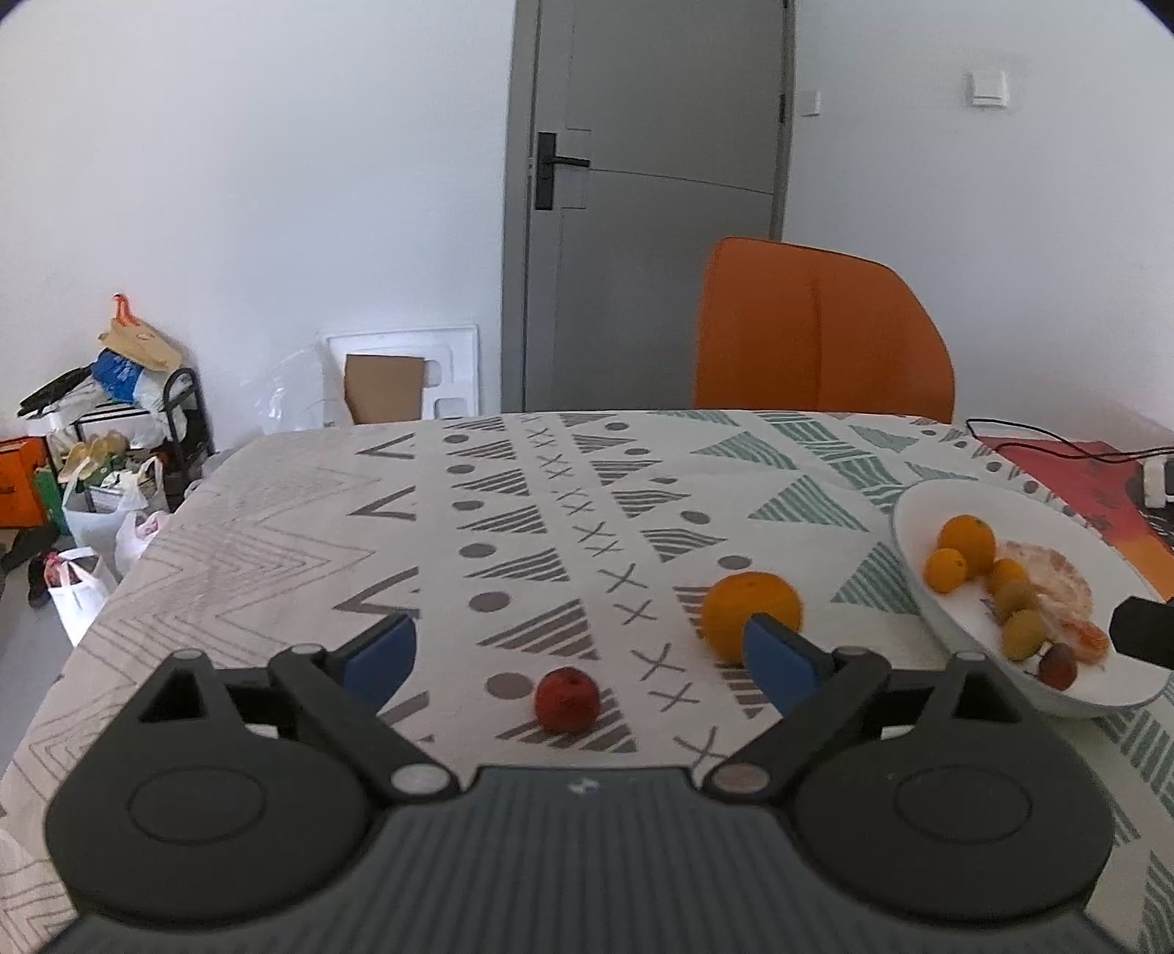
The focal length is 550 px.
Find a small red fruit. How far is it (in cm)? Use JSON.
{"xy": [569, 693], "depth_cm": 18.1}
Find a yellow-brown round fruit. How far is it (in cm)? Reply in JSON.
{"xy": [968, 534], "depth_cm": 25.4}
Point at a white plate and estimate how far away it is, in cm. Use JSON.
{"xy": [1033, 528], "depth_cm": 27.3}
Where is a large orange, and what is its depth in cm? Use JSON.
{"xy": [735, 597], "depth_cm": 21.3}
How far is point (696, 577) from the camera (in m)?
0.262
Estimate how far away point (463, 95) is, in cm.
119.7
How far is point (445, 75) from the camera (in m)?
1.155
